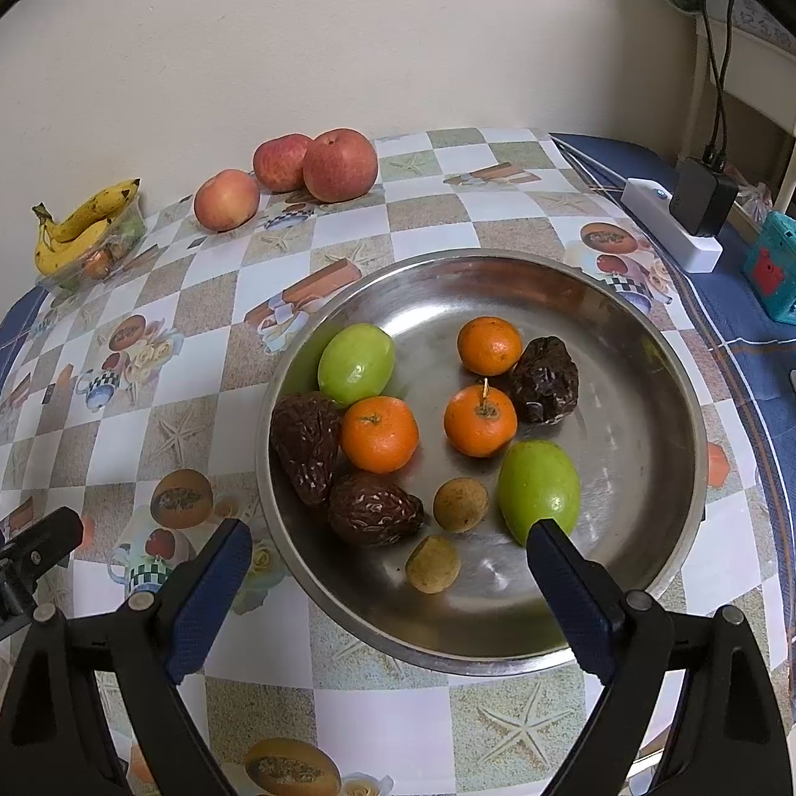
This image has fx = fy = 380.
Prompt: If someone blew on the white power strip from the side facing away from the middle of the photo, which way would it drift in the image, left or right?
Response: Left.

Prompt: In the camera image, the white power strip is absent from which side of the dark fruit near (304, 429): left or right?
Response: Left.

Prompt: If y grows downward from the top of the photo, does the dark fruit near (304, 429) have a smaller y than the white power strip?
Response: No.

